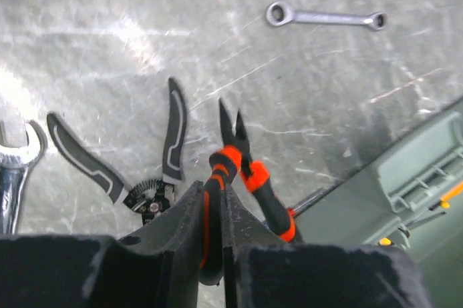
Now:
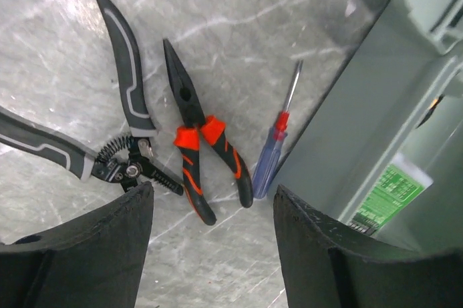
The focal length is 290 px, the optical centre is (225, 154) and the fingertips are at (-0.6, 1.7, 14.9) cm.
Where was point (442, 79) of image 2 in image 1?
[389, 228]
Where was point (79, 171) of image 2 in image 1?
[115, 196]
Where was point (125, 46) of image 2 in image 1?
[178, 117]
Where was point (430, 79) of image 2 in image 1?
[382, 224]
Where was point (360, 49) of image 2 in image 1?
[345, 183]
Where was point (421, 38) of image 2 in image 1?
[383, 195]
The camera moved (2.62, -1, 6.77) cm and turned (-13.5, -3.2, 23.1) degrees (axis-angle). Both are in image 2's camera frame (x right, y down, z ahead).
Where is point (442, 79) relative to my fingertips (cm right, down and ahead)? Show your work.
Match in image 1: (389, 228)
Lens distortion: small
With the camera's turn undone = (389, 228) rotated by (13.5, 3.2, -23.1) degrees = (413, 86)
Disparity in x = 413 - 442 = -29 px
Pixels from centre = 413 - 225 = 188 px
Depth = (focal length * move right - pixels from centre * move ahead) / disparity = (290 * 2.62 - 188 * 6.77) / (-29) = (759.8 - 1272.76) / (-29) = -512.96 / (-29) = 17.7 cm
Right of the camera ~ 13.5 cm
Down from the camera ~ -4.6 cm
From the fingertips = (right, down, depth) - fingertips = (13.5, -4.6, 17.7) - (-0.6, 1.7, 14.9) = (14.1, -6.3, 2.8) cm
Between the fingers? no
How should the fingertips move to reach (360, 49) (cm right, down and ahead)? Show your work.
Match in image 1: (345, 183)
Lens distortion: small, but the shift is too small to rely on once the turn is undone
Estimated depth ~ 25.9 cm
Right of the camera ~ 12.2 cm
Down from the camera ~ -9.6 cm
From the fingertips = (right, down, depth) - fingertips = (12.2, -9.6, 25.9) - (-0.6, 1.7, 14.9) = (12.8, -11.3, 11.0) cm
Between the fingers? no
